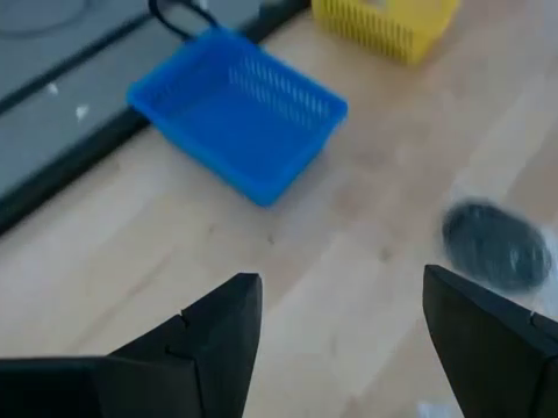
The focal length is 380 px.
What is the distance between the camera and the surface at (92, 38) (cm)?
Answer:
Its depth is about 158.5 cm.
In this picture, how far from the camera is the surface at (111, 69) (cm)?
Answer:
I'd say 151.6 cm.
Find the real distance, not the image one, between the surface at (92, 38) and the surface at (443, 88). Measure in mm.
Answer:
roughly 1615 mm
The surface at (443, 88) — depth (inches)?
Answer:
Somewhere near 15.6 in.
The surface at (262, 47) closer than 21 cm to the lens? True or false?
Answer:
False.
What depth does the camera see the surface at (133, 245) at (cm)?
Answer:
About 32.3 cm.
